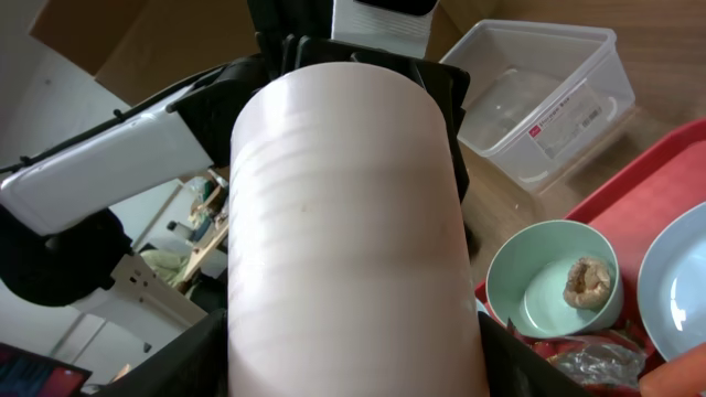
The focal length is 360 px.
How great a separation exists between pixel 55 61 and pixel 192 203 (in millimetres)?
1084

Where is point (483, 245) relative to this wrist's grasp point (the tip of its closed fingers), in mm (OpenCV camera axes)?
(176, 28, 372)

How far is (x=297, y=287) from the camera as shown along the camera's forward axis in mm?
75

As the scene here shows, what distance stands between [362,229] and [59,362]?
1.632 meters

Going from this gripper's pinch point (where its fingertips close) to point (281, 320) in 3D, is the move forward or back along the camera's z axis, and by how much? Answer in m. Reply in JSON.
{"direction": "back", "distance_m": 0.021}

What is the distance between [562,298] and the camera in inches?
13.67

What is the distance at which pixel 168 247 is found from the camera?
2.393 meters

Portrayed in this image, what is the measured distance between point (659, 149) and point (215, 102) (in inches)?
16.26

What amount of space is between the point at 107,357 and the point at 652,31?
348.2 centimetres

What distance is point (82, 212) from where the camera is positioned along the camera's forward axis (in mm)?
299

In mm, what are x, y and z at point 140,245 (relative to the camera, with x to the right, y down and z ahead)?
(-1403, 322, 2389)

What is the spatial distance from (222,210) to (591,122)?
2.006 m

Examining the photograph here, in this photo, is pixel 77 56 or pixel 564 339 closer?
pixel 564 339

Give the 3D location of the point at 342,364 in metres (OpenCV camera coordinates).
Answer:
(-0.001, 0.032, 0.069)

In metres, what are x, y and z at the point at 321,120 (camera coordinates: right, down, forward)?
(-0.007, -0.018, 0.084)

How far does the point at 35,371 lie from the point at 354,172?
166.5cm

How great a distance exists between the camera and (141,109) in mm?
270

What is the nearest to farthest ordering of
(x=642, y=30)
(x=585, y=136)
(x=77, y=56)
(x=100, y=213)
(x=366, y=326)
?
(x=366, y=326)
(x=100, y=213)
(x=585, y=136)
(x=642, y=30)
(x=77, y=56)

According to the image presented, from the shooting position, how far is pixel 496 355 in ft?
0.247

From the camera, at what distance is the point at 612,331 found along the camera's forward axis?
289 mm

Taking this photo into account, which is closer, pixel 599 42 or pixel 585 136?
pixel 599 42

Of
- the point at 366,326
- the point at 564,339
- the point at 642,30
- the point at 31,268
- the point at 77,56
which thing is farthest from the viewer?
the point at 77,56

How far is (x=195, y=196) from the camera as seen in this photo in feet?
7.738

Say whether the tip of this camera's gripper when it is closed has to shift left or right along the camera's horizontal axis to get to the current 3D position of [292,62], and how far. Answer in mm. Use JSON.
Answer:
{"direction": "left", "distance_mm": 27}

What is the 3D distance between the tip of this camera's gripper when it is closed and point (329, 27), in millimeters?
191

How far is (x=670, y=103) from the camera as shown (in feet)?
1.257

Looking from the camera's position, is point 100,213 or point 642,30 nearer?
point 100,213
